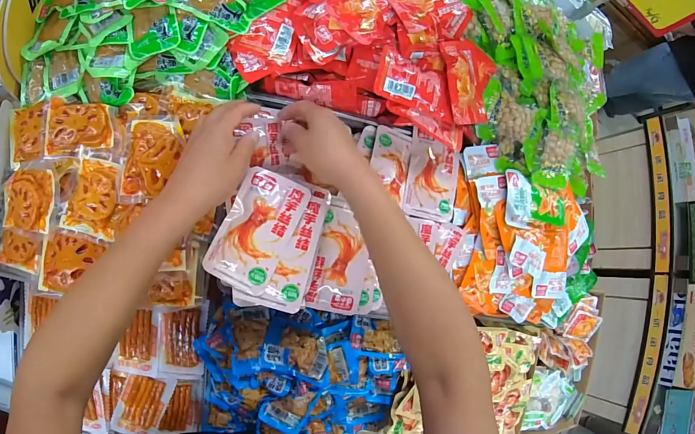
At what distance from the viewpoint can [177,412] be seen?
1.519 ft

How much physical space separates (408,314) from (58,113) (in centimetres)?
43.1

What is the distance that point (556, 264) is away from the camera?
52.5 centimetres

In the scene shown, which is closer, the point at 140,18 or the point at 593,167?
the point at 140,18

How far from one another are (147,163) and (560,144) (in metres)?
0.543

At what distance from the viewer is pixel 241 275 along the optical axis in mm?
377

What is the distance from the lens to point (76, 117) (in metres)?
0.323

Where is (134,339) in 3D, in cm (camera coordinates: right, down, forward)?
(-29.4, 16.9, 43.8)

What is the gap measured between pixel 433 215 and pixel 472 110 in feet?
0.507

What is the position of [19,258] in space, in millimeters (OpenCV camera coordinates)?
(-385, 42, 312)

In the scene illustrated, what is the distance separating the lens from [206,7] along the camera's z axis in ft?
1.203

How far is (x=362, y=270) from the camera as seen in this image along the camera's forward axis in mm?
438

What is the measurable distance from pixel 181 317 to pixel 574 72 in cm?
73.2

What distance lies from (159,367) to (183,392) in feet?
0.188

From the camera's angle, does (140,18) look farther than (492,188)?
No

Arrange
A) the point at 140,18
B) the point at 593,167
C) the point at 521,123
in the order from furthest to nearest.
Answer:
the point at 593,167, the point at 521,123, the point at 140,18

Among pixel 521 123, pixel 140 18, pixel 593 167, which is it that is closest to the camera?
pixel 140 18

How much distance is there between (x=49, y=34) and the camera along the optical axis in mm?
295

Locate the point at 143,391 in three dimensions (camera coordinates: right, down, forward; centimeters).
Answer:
(-28.6, 24.7, 42.9)

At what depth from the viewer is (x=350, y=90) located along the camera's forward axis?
450mm

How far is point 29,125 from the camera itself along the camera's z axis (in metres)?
0.311

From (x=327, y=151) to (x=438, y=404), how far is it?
266 millimetres
